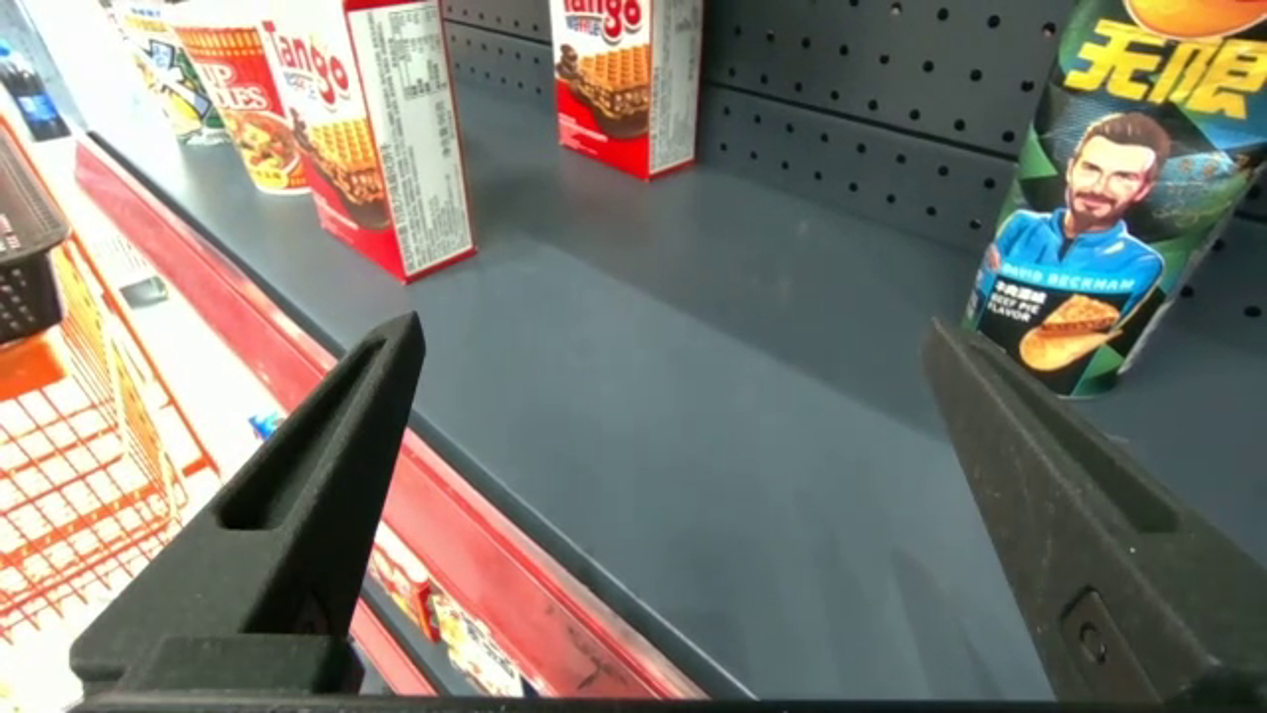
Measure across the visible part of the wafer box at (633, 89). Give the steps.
True size: about 8.1 cm
Edges: (557, 89), (697, 89)
Size in pixels = 697 - 557 = 140 px
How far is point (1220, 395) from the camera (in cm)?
22.9
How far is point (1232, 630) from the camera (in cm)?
6.3
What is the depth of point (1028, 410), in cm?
9.6
